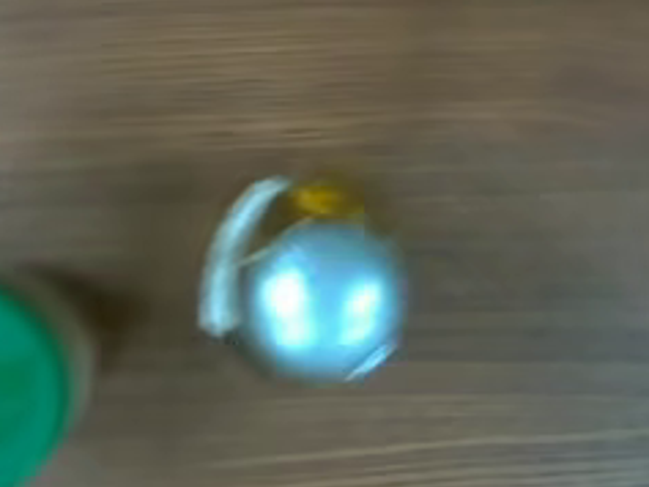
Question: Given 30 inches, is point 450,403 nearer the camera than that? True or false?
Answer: true

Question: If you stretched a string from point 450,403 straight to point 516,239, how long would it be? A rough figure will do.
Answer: ~3 inches

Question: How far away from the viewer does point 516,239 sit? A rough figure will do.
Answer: ~14 inches

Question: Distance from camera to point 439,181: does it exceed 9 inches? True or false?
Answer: true

